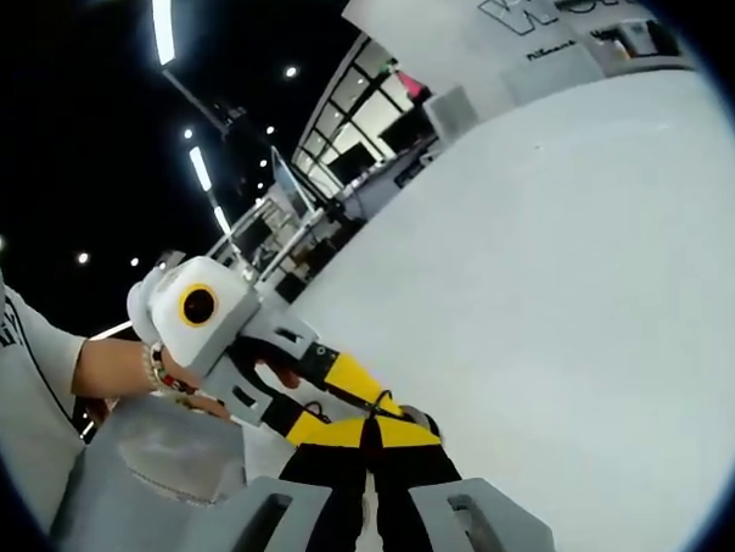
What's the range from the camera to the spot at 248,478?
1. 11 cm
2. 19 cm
2. 19 cm
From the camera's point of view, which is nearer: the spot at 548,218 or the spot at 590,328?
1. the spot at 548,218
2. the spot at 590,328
2. the spot at 590,328
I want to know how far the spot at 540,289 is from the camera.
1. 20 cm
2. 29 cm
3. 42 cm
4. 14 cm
4. 14 cm
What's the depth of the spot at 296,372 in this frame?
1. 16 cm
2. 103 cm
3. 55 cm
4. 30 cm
1. 16 cm
